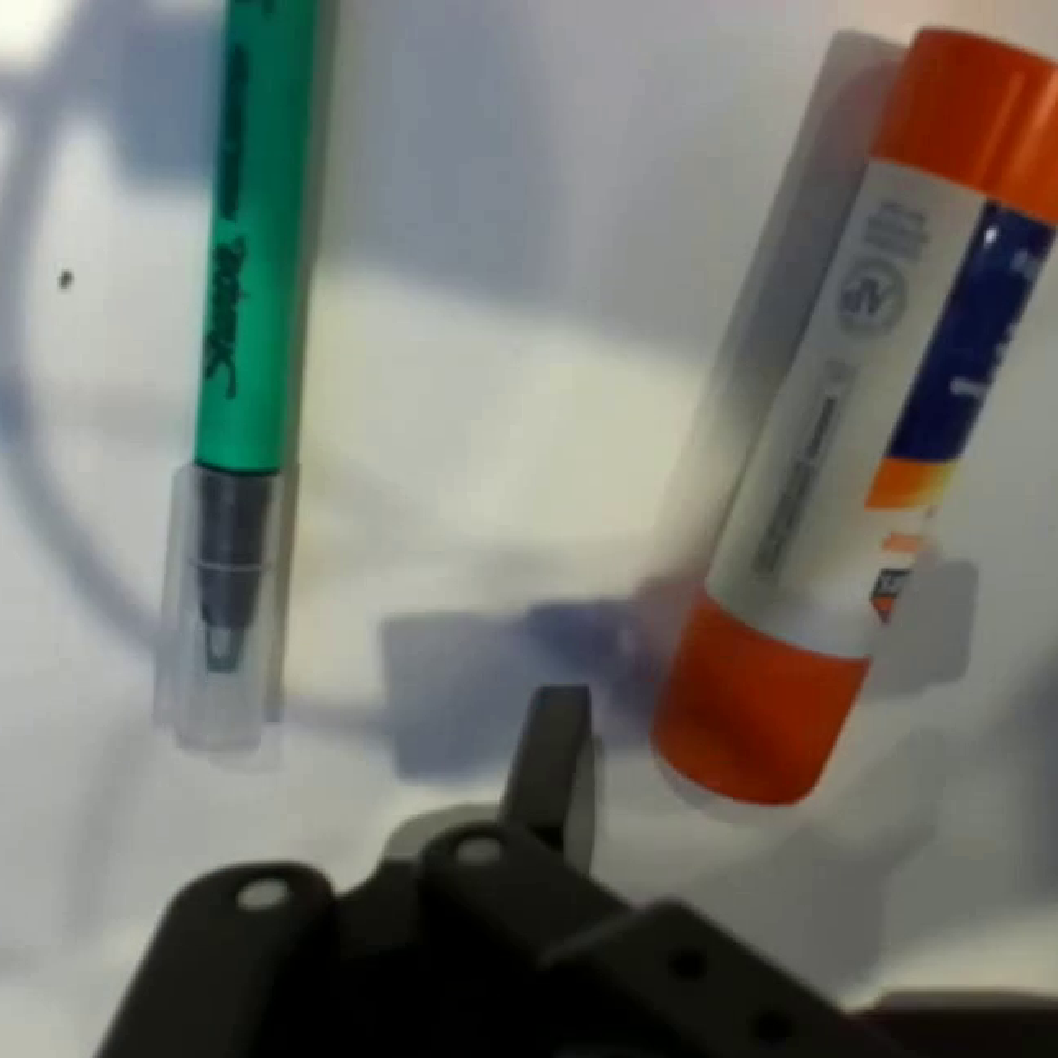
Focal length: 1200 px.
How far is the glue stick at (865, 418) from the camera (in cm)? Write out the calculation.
True size ~ 2.5 cm
Edge pixels: (782, 383), (960, 460)
Size in the image = sqrt((960 - 782)**2 + (460 - 383)**2) = 194 px
Distance from the camera = focal length * true size / size in the image = 1200 * 2.5 / 194 = 15.5 cm
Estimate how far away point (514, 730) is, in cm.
18.7
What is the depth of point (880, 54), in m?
0.16
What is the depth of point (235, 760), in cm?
17.8
